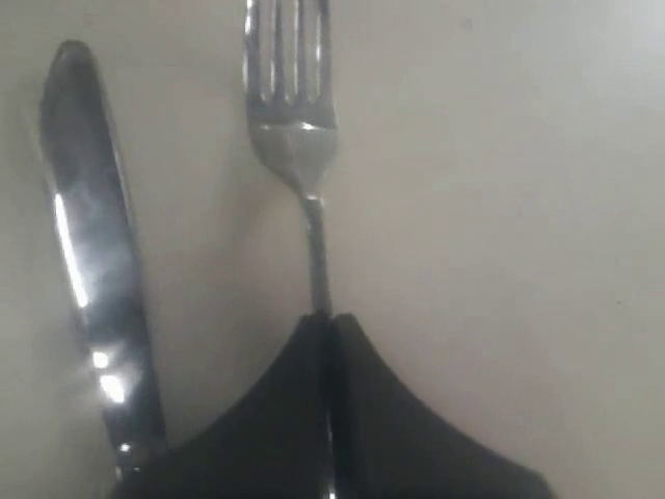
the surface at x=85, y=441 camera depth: 13.3 cm
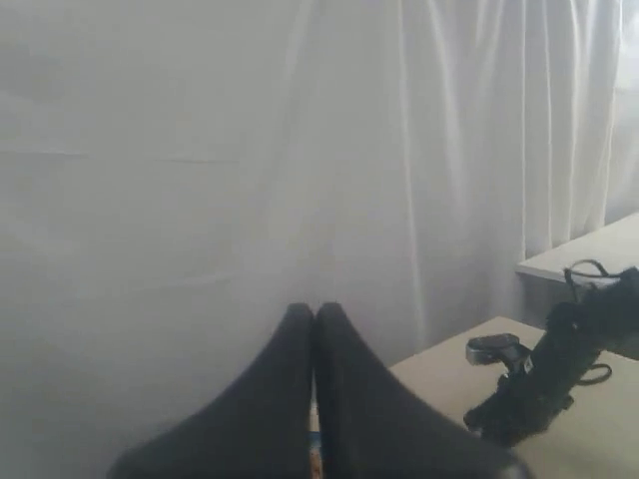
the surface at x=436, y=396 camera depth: 88.0 cm
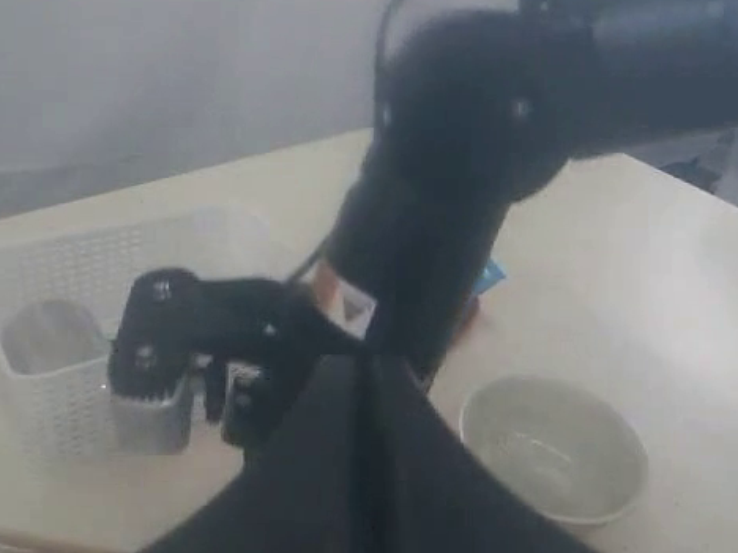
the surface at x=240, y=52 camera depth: 115.0 cm
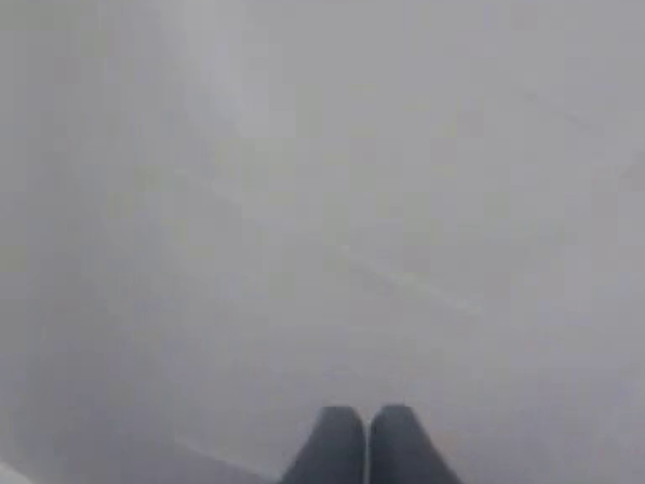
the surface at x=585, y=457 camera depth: 105.4 cm
